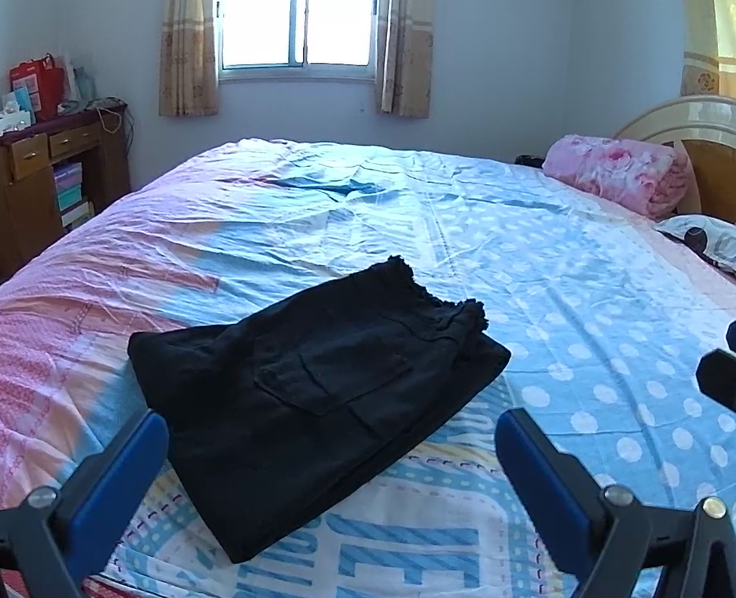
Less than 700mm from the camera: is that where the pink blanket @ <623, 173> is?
nope
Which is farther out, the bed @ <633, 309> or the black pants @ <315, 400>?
the bed
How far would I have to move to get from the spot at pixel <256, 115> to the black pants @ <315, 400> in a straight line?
2285mm
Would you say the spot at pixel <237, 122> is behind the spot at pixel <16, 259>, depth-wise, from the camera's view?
yep
